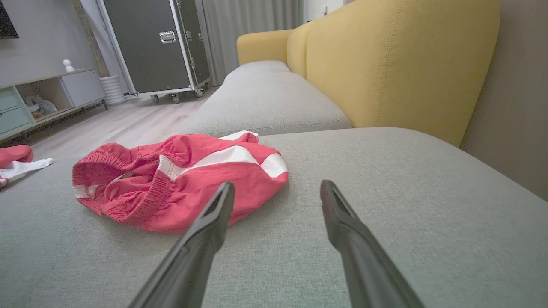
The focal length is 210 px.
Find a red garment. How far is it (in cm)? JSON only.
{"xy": [181, 179], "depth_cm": 21.9}
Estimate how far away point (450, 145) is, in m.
0.39
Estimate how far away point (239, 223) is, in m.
0.23
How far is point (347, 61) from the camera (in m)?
0.71
